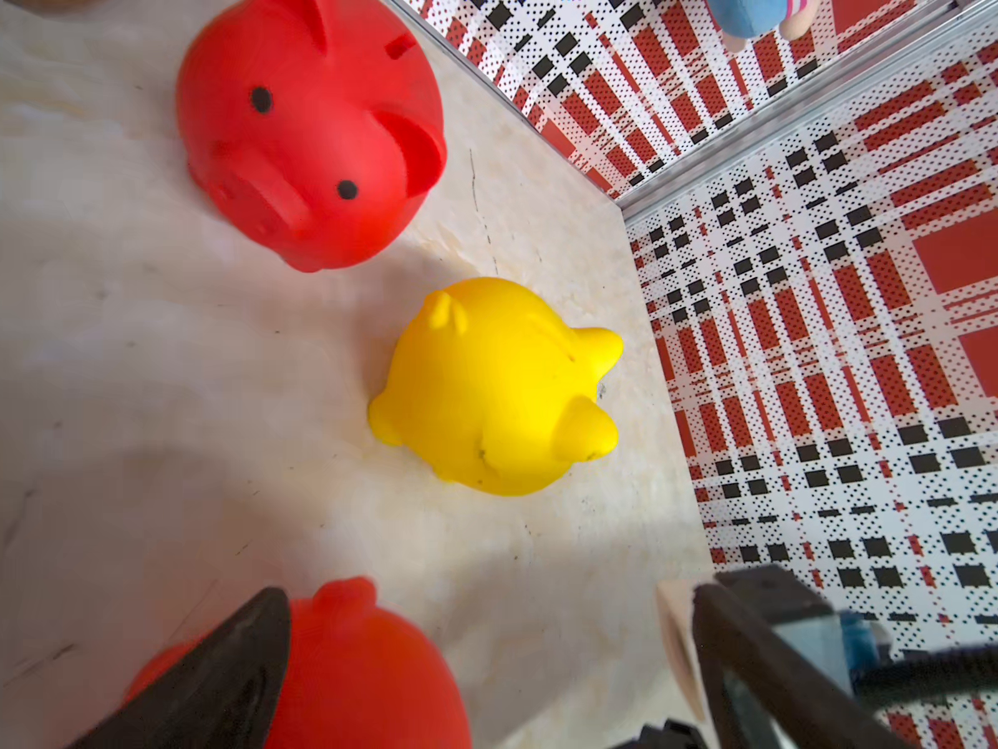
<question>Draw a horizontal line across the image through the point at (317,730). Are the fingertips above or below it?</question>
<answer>above</answer>
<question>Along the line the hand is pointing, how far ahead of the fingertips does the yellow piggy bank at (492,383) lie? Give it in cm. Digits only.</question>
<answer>10.5</answer>
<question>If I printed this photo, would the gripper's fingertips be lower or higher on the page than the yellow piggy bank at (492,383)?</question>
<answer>lower</answer>
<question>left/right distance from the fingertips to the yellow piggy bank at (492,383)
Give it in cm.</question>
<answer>right by 0.2</answer>
